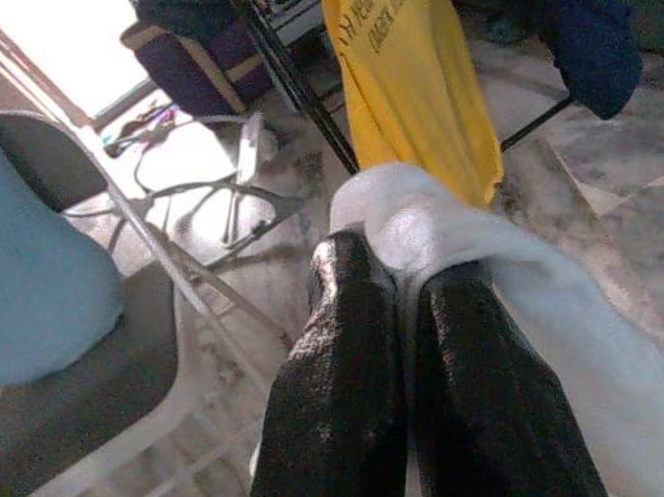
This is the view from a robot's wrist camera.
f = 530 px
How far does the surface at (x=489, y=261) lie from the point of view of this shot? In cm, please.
8 cm.
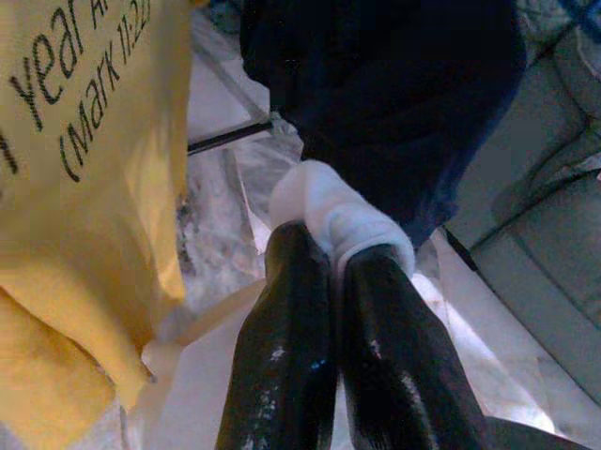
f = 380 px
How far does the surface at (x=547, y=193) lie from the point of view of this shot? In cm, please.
77 cm.
